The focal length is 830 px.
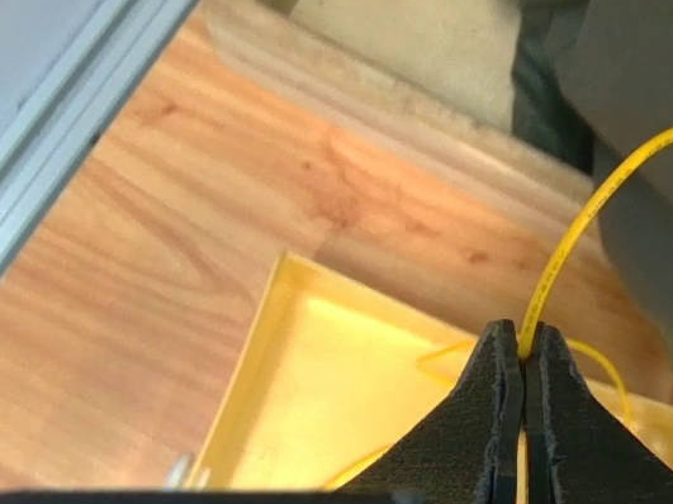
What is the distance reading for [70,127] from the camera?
0.429 m

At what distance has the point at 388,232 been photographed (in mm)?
392

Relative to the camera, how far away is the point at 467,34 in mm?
408

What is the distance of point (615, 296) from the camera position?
1.258 ft

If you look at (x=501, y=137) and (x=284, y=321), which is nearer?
(x=501, y=137)

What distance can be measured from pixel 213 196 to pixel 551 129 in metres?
0.158

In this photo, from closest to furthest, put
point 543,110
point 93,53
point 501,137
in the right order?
point 501,137, point 543,110, point 93,53

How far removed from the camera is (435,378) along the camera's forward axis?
376 millimetres

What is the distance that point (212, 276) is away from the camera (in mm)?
388

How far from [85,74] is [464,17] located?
195 mm

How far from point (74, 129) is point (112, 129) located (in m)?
0.031

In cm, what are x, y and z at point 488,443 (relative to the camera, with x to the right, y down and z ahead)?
(1.7, 2.1, 9.0)

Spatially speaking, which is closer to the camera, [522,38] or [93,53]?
[522,38]

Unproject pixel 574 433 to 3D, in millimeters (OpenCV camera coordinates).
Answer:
(27, 21, 92)

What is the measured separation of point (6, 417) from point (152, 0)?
21.4 centimetres

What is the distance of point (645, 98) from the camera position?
0.254 meters

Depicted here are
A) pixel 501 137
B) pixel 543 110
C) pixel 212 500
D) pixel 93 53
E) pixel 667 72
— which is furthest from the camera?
pixel 93 53

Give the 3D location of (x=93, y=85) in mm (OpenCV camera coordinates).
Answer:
(-116, -83, 444)

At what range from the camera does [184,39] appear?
0.415m

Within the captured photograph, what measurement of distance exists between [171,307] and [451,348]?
4.88 inches

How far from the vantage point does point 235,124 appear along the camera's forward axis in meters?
0.404

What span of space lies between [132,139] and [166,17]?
3.05 inches

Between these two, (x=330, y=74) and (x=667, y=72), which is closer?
(x=667, y=72)
